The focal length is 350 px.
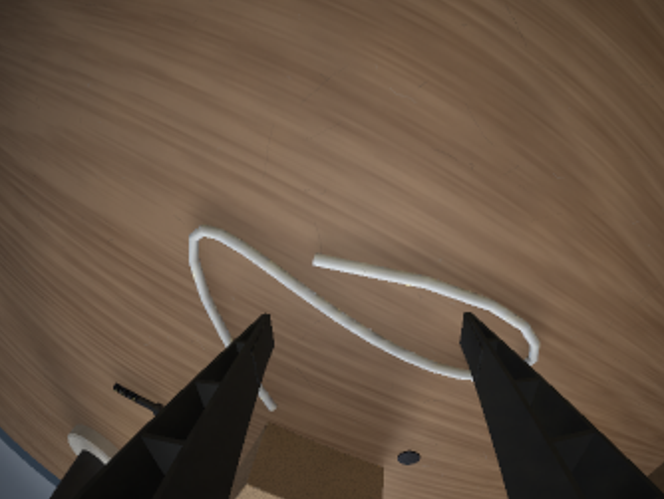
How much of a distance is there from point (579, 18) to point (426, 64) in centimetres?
9.1

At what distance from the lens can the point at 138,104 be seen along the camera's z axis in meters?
0.168

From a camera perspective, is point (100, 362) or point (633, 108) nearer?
point (633, 108)

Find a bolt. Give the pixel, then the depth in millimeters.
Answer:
(138, 398), 248 millimeters

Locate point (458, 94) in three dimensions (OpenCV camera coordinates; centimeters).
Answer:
(5.8, -7.4, 14.6)

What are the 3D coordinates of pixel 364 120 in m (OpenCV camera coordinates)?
(0.015, -0.062, 0.157)

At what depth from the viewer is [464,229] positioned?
0.552 feet

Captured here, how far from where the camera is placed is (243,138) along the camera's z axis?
0.168 metres

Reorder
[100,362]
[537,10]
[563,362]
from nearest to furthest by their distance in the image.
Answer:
[537,10] < [563,362] < [100,362]

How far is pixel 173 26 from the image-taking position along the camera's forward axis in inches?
5.92

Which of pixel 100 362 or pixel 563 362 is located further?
pixel 100 362

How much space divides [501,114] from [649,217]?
4.63 inches

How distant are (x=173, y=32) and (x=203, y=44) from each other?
22 millimetres

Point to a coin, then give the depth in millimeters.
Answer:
(408, 458), 235 millimeters

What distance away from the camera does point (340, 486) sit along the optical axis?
0.699 ft

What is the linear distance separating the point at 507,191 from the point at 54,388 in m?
0.475

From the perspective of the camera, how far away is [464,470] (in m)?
0.238

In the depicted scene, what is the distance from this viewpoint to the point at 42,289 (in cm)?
23.5

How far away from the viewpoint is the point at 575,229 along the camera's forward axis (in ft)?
0.517
